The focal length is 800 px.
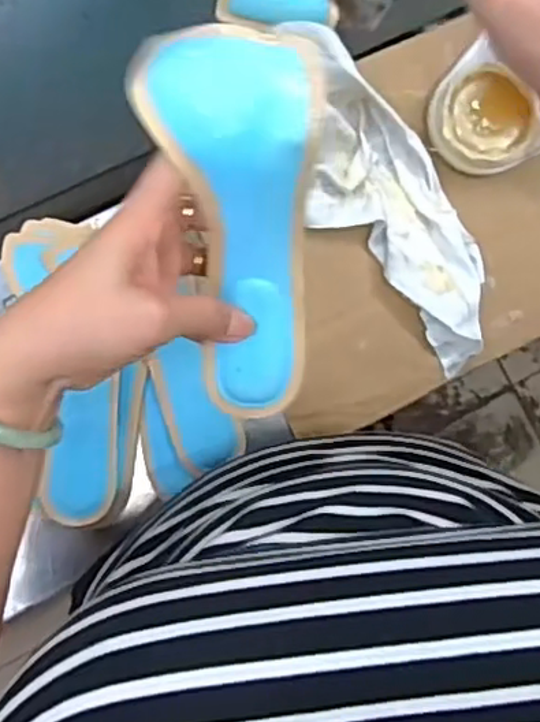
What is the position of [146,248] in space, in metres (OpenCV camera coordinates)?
(-0.054, -0.051, 0.354)

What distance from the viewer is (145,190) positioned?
34.9cm

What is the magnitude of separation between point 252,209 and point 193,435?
261mm

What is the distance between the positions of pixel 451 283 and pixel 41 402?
0.32 metres

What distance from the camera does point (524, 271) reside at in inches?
23.39

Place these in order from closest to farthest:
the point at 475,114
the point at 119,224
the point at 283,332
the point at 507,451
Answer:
1. the point at 119,224
2. the point at 283,332
3. the point at 475,114
4. the point at 507,451

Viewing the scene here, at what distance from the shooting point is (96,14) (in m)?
0.60

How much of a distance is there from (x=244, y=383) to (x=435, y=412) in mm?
1033

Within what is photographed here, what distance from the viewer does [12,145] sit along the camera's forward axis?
60.1 cm

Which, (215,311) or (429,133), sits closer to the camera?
(215,311)

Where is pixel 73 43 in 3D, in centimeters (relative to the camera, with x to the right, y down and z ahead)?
(-15.3, -24.7, 60.2)

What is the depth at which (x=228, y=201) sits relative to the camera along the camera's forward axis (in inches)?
13.96

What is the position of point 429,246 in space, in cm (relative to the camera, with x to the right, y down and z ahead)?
(11.7, -8.4, 57.2)

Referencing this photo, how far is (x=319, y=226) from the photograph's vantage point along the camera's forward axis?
576 mm

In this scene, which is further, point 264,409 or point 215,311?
point 264,409

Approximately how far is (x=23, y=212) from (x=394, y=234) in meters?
0.28

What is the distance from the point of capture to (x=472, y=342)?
0.57m

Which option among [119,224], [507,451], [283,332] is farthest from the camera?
[507,451]

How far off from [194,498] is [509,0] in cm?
32.4

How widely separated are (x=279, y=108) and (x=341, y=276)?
0.890 ft

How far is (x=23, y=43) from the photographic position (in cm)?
60.2

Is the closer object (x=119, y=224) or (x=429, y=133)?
(x=119, y=224)

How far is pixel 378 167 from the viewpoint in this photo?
0.58 metres
